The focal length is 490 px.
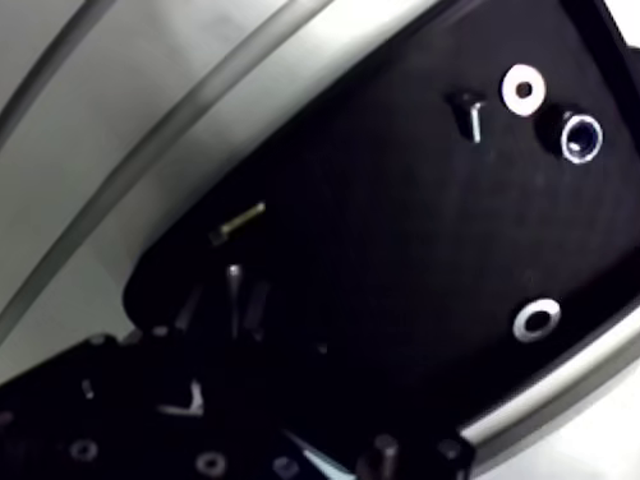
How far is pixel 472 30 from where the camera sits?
0.144 meters

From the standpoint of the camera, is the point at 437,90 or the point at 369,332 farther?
the point at 369,332

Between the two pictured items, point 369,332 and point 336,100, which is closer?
point 336,100

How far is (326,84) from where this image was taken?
156mm

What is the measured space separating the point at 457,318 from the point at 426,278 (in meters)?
0.026

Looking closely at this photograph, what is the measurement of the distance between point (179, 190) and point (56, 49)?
0.231ft

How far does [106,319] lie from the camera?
7.62 inches

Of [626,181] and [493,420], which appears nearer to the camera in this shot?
[626,181]

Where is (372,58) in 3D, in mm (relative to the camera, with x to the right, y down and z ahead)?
(17, -58, 149)

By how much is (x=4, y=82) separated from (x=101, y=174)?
53 mm

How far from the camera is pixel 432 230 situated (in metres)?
0.177

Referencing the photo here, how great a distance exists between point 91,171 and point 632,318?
0.259 meters

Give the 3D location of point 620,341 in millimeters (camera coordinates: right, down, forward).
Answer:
(159, 53, 220)

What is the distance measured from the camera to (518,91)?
15.4cm

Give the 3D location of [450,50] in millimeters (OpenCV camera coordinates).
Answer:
(42, -62, 147)

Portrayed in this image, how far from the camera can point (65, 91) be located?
0.488ft

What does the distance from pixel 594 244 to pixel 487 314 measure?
0.056 meters

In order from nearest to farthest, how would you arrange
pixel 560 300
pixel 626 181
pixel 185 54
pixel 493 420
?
pixel 185 54 → pixel 626 181 → pixel 560 300 → pixel 493 420

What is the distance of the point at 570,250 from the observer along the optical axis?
0.184 meters

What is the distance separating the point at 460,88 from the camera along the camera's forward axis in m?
0.153

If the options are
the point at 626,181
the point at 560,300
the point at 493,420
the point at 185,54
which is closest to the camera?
the point at 185,54

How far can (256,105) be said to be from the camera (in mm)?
158

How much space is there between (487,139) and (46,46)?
0.158 m
